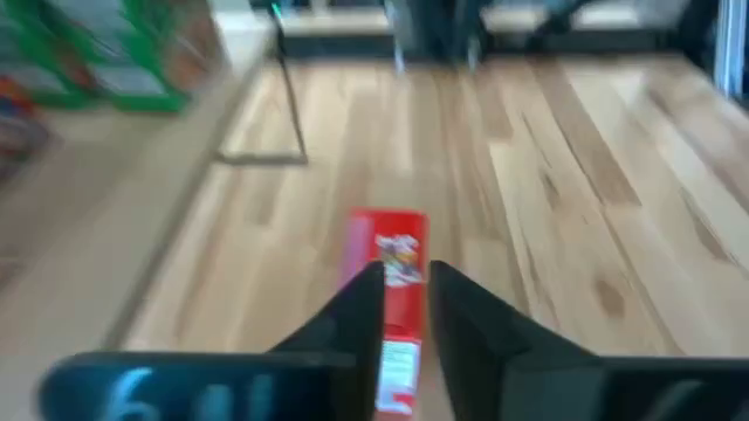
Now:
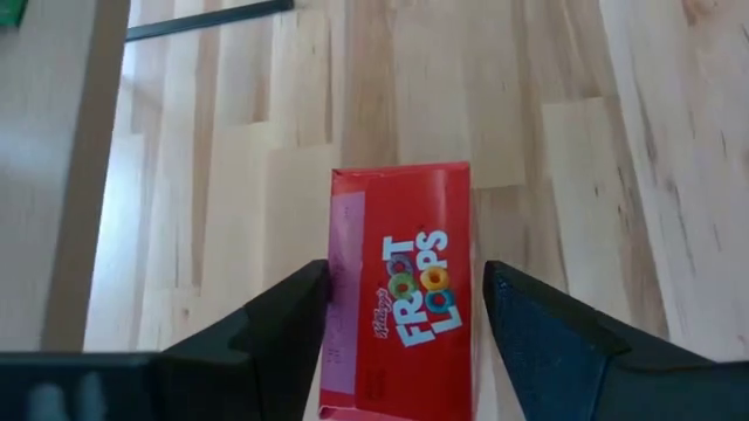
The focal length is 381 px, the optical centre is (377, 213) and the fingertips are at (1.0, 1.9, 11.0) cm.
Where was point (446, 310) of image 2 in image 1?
[410, 272]
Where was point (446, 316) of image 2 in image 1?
[410, 275]
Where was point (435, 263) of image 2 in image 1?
[406, 250]
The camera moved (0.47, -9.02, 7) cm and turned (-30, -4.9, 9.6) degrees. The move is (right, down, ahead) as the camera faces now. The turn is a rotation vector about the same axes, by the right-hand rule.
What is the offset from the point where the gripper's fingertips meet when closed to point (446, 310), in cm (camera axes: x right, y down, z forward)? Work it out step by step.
In image 1: (410, 272)
Lens distortion: small
Without the rotation = (410, 272) rotated by (30, 4.9, -9.6) degrees = (439, 55)
Shift in y = 55 - 310 = -255 px
Pixels from centre = 55 - 213 = -158 px
Depth = (focal length × move down - pixels from centre × move ahead) / shift = (381 × (-9.02) - (-158) × 7) / (-255) = (-3436.62 - (-1106)) / (-255) = -2330.62 / (-255) = 9.1 cm
Right of the camera = (x - centre x) × depth / focal length = (446 - 377) × 9.1 / 381 = 1.6 cm
Down from the camera = (y - centre y) × depth / focal length = (310 - 213) × 9.1 / 381 = 2.3 cm
From the fingertips = (right, down, depth) - fingertips = (1.6, 2.3, 9.1) - (1.0, 1.9, 11.0) = (0.6, 0.4, -1.9) cm
Between the fingers? yes
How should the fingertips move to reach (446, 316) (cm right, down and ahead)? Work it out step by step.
In image 1: (410, 275)
Lens distortion: small
Without the rotation = (410, 275) rotated by (30, 4.9, -9.6) degrees = (440, 59)
Shift in y = 59 - 316 = -257 px
Pixels from centre = 59 - 213 = -154 px
Depth = (focal length × move down - pixels from centre × move ahead) / shift = (381 × (-9.02) - (-154) × 7) / (-257) = (-3436.62 - (-1078)) / (-257) = -2358.62 / (-257) = 9.2 cm
Right of the camera = (x - centre x) × depth / focal length = (446 - 377) × 9.2 / 381 = 1.7 cm
Down from the camera = (y - centre y) × depth / focal length = (316 - 213) × 9.2 / 381 = 2.5 cm
From the fingertips = (right, down, depth) - fingertips = (1.7, 2.5, 9.2) - (1.0, 1.9, 11.0) = (0.7, 0.6, -1.8) cm
Between the fingers? yes
